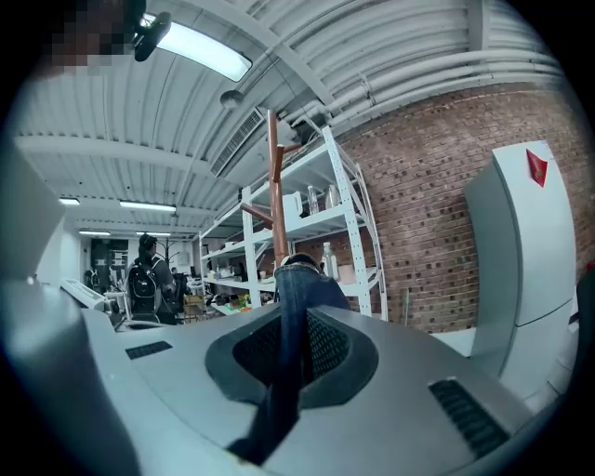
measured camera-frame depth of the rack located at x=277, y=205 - 0.4 m
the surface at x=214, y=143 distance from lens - 1.6 m
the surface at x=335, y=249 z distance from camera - 1.4 m
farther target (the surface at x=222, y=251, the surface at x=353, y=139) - the surface at x=222, y=251
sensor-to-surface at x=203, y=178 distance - 2.3 m
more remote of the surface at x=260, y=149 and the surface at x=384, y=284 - the surface at x=260, y=149
